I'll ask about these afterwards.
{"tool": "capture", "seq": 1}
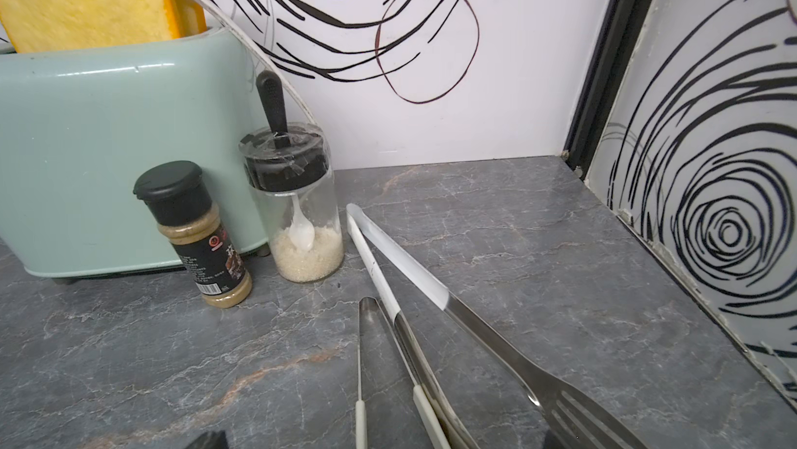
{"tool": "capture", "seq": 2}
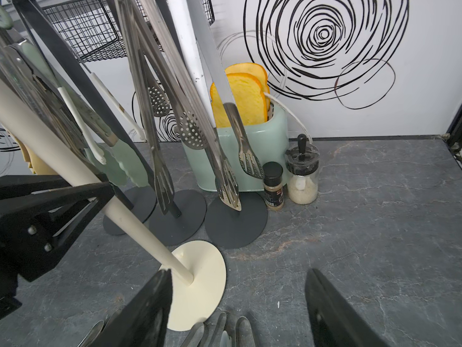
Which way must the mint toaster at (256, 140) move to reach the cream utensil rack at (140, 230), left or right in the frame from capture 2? Left
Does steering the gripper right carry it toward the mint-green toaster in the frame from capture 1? No
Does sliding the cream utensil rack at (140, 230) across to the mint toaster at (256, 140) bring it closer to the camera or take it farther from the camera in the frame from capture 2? Farther
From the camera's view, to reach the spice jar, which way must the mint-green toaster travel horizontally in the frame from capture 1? Right
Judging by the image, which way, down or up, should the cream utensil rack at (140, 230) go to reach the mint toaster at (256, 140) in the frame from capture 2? Up
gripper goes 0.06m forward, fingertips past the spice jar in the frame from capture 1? No
